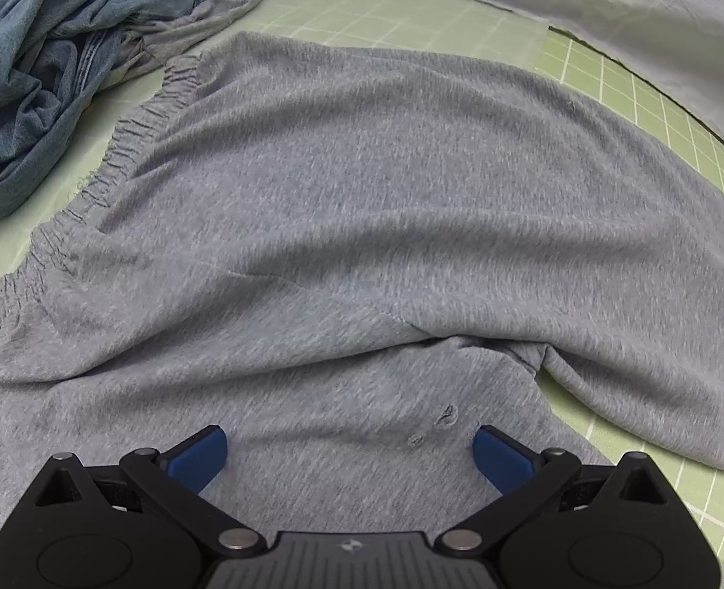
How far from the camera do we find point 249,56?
0.763 ft

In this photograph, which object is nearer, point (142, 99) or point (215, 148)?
point (215, 148)

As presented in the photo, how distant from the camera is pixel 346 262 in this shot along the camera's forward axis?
16.2cm

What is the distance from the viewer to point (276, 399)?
151mm

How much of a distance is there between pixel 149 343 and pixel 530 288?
0.180 metres

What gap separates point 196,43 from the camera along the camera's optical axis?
288mm

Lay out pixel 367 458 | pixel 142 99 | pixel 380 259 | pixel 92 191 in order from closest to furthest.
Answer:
pixel 367 458
pixel 380 259
pixel 92 191
pixel 142 99

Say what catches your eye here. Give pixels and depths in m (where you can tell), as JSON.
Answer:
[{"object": "gathered elastic waistband", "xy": [113, 154], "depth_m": 0.204}, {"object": "crumpled blue denim-coloured garment", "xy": [16, 97]}, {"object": "white grid", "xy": [656, 113]}]

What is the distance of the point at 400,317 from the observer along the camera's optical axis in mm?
149

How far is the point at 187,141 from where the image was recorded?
0.653 ft

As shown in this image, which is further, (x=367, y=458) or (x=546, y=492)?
(x=367, y=458)

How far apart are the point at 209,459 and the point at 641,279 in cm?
23.9

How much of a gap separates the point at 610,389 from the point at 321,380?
14.1 centimetres

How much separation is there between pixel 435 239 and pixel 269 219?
0.082 metres

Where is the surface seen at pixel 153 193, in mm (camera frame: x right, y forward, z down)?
(-121, 194, -63)

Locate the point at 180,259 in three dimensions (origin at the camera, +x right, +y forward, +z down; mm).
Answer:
(-82, 158, -18)

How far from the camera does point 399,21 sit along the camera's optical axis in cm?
29.3

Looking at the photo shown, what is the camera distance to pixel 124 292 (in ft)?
0.559
